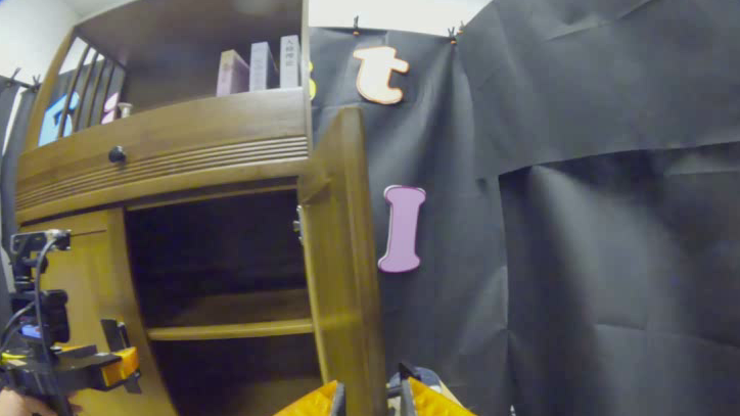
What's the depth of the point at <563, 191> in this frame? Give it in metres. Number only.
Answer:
0.677
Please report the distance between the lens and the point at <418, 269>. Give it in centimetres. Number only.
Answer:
104.5
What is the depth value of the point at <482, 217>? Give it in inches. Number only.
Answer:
42.3
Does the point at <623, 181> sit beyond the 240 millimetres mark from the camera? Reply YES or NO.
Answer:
YES
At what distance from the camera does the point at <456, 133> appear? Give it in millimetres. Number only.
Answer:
1131
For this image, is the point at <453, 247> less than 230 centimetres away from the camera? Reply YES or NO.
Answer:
YES
